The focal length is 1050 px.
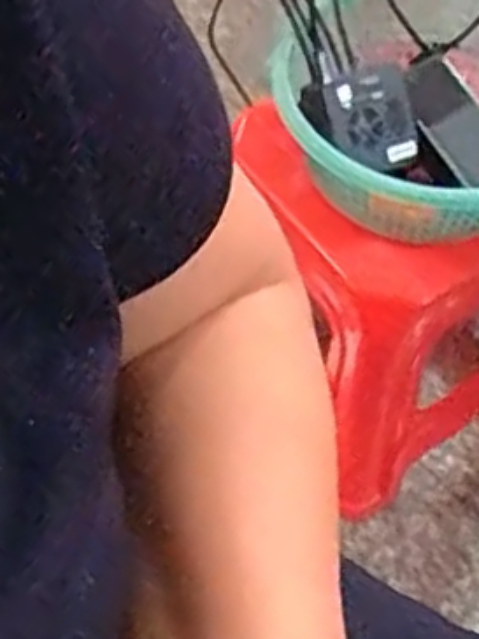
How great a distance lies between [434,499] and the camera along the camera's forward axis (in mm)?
1000

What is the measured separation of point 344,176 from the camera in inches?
30.43

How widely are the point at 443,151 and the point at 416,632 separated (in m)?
0.439

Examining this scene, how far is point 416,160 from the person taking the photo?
839 millimetres

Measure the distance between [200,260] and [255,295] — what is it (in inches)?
1.09

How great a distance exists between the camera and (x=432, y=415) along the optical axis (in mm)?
1048

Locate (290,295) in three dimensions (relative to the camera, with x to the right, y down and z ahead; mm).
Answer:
(18, -8, 370)

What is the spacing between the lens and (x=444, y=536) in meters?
0.974

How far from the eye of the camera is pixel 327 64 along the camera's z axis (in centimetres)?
81.2

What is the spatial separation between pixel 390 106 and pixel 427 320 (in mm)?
168

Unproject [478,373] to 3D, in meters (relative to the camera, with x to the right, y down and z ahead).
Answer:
(0.249, 0.056, 1.073)

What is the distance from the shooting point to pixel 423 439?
1038 millimetres

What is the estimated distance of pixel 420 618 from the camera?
501 mm

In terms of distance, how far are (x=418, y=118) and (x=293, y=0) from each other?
0.436ft

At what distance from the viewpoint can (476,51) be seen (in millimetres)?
932

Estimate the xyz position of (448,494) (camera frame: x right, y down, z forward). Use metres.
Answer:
(0.204, 0.171, 1.005)
